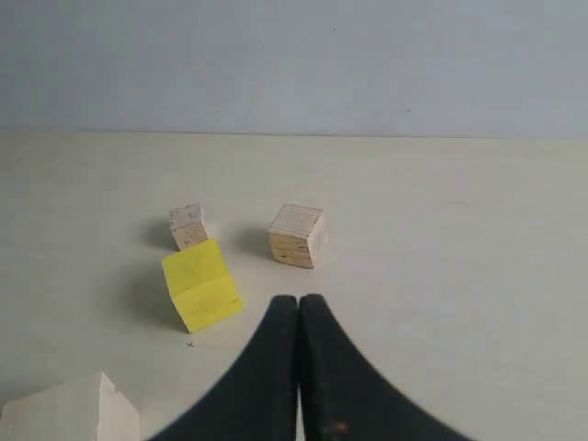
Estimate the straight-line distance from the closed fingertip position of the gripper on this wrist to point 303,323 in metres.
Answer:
0.022

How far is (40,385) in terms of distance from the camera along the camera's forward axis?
46.0cm

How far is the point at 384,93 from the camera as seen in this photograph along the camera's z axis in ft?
2.074

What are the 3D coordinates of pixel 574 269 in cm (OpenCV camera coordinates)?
(28.0, 6.6, 45.3)

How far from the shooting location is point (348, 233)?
0.544 m

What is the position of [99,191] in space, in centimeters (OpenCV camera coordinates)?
(-29.5, -1.8, 69.9)

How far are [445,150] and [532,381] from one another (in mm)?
338

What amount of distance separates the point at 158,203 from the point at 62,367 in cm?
25.1

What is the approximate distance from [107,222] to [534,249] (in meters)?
0.539

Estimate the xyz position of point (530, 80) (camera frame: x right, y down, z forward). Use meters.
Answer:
(0.293, -0.151, 0.562)

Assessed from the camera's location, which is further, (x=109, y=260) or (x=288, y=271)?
(x=109, y=260)

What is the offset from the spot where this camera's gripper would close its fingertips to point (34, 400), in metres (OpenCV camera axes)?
(-0.203, 0.120, 0.236)

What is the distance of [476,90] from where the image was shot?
591 mm

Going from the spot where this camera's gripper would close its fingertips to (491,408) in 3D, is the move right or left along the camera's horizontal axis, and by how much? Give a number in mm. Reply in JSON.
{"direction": "right", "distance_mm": 160}

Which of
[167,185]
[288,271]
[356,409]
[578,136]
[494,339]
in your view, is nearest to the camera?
[356,409]

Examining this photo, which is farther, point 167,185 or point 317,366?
point 167,185

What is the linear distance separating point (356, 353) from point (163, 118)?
0.760 metres

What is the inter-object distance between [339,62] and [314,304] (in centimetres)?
55.8

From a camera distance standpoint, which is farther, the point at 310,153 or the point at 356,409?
the point at 310,153

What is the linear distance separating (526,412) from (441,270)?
0.505 ft

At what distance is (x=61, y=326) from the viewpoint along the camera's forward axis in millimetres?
512

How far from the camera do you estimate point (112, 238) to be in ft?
2.007

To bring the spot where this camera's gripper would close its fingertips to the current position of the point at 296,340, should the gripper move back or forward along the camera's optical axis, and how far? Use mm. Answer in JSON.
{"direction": "back", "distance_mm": 24}

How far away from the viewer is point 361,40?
590 millimetres

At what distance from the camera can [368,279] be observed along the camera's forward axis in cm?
48.7

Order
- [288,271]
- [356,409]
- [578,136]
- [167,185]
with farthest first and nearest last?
[167,185], [578,136], [288,271], [356,409]

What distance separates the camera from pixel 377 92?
63.4cm
